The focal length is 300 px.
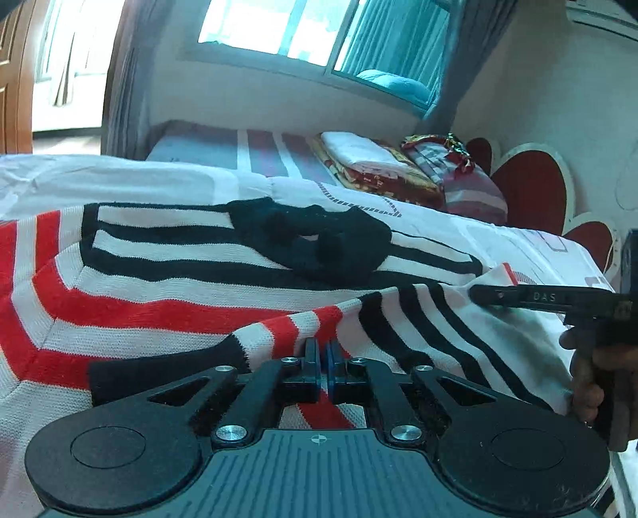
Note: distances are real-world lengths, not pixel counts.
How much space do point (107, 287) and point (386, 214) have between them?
0.895 feet

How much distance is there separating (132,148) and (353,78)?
4.424ft

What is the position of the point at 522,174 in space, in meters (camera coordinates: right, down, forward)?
(1.250, -0.634, 1.458)

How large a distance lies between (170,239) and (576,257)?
32.67 inches

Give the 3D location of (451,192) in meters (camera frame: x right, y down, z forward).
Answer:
(0.641, -0.414, 1.325)

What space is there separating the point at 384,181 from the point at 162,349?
1.204m

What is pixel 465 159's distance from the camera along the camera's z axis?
1369mm

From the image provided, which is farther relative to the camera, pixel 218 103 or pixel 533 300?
pixel 218 103

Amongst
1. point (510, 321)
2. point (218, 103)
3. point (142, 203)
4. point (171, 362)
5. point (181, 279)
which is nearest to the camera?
point (171, 362)

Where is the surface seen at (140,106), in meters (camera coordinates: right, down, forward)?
(-0.946, -0.888, 1.151)

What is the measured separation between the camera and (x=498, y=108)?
1.612 metres

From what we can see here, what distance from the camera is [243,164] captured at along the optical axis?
1.089 metres

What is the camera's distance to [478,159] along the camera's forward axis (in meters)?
1.779

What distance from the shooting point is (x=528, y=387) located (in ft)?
0.555

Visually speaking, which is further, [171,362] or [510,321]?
[510,321]

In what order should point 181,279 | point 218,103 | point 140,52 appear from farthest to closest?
point 218,103
point 140,52
point 181,279

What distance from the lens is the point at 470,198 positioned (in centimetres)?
130.5

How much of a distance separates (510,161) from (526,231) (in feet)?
4.637

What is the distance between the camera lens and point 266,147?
4.421 ft

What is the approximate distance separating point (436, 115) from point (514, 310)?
1922 millimetres

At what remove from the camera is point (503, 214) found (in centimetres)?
138.8

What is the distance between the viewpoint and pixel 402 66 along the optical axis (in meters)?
2.501

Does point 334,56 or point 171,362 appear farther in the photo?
point 334,56
